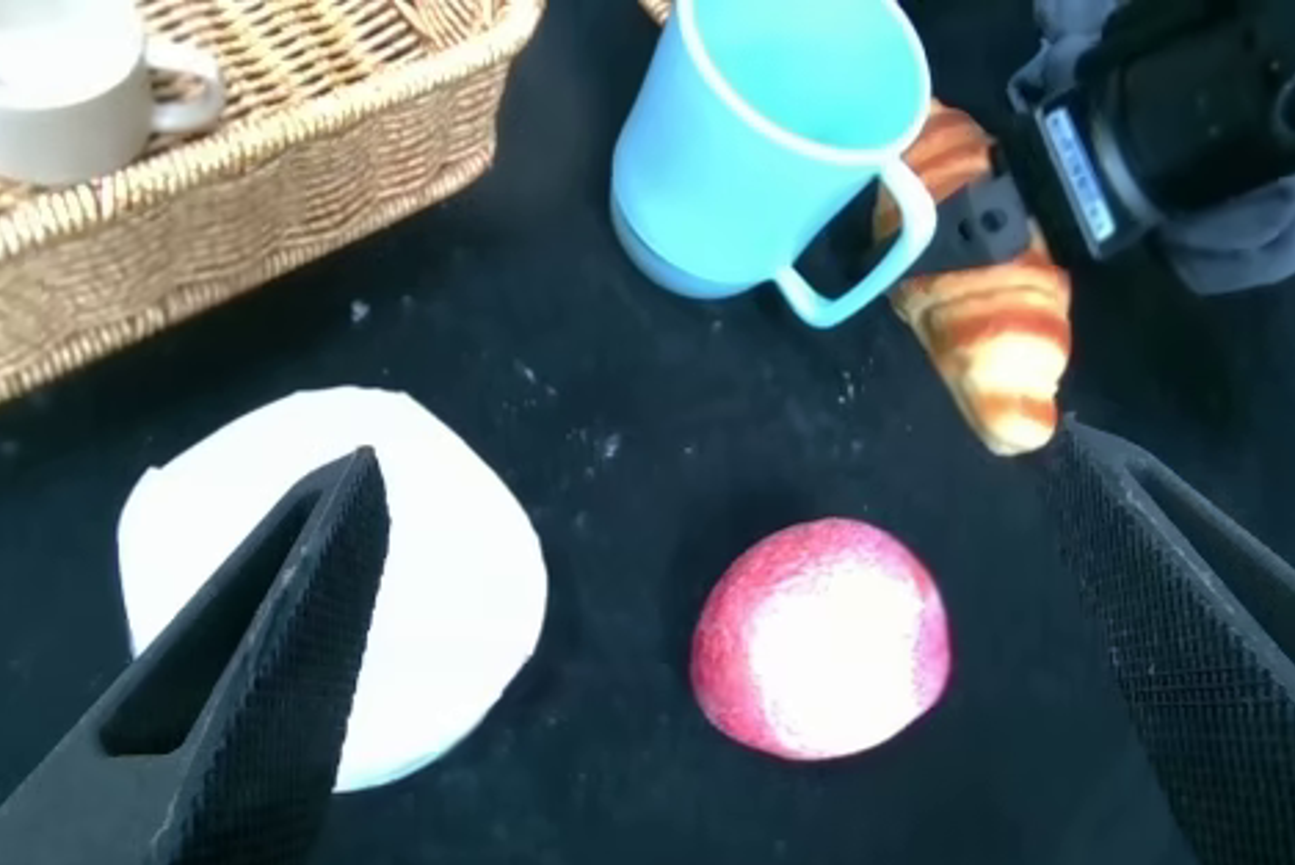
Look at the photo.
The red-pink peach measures 7.5 centimetres across.
